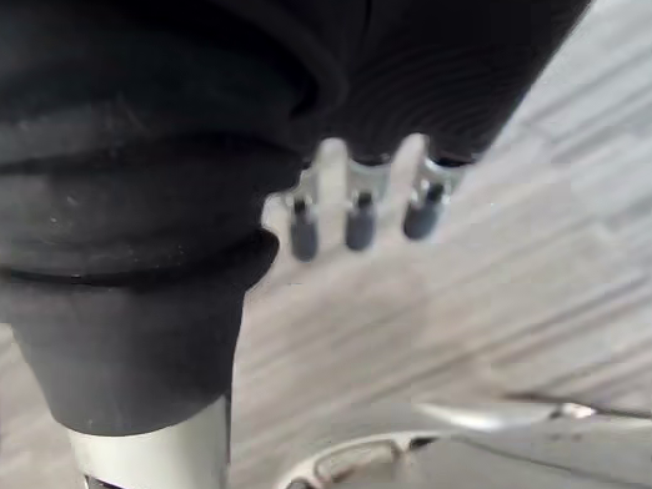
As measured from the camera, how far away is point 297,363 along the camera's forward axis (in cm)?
58.4

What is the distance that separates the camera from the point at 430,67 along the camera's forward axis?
7.9cm

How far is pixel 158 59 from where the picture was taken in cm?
4.8

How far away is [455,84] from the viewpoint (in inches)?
3.26

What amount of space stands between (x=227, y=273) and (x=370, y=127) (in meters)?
0.054

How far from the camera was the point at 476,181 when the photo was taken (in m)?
0.581

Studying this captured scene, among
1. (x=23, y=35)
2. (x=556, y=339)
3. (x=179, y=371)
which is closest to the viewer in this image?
(x=23, y=35)

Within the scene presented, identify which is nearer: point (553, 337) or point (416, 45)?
point (416, 45)

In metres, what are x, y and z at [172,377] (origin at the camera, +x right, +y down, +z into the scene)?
(-0.027, 0.023, 0.064)

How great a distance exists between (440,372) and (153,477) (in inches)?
19.30

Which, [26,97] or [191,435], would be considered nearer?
[26,97]

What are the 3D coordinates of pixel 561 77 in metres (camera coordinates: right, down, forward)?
(0.345, -0.242, 0.586)

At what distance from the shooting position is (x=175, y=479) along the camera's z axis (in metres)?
0.074

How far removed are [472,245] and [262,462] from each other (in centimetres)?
44.8

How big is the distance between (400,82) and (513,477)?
229 mm

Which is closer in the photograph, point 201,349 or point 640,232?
point 201,349

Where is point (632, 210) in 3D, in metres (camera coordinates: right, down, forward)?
(0.390, -0.042, 0.495)

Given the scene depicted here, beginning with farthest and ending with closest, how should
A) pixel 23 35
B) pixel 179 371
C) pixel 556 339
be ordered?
pixel 556 339
pixel 179 371
pixel 23 35

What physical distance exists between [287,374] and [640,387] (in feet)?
1.478

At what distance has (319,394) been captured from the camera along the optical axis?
55.5 cm

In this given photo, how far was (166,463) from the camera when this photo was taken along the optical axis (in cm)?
7.1

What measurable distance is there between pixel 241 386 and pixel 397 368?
0.260m

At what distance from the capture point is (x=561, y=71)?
1.934 feet
